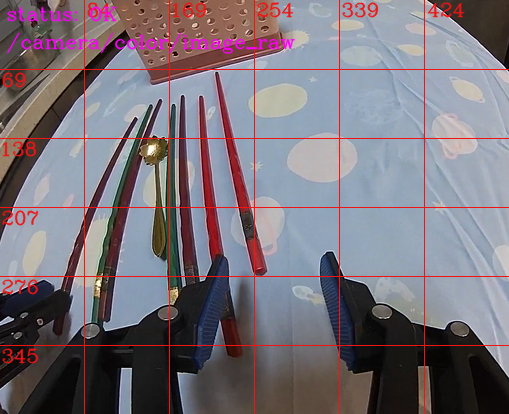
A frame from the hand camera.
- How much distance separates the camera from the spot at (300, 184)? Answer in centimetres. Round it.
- Approx. 17 cm
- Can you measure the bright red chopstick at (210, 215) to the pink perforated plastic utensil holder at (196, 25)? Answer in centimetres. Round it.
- Approx. 23 cm
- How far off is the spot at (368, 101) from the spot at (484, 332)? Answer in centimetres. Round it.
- Approx. 19 cm
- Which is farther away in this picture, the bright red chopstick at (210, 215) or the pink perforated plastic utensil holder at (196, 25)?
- The pink perforated plastic utensil holder
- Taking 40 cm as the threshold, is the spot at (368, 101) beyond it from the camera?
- No
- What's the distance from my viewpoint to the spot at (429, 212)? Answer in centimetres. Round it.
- Approx. 14 cm
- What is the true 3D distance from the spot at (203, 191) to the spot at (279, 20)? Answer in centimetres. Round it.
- Approx. 32 cm
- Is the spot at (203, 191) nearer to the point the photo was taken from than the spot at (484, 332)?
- No
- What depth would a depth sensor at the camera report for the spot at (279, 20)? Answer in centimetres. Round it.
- Approx. 34 cm
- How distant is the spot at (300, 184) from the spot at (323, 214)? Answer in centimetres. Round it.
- Approx. 3 cm
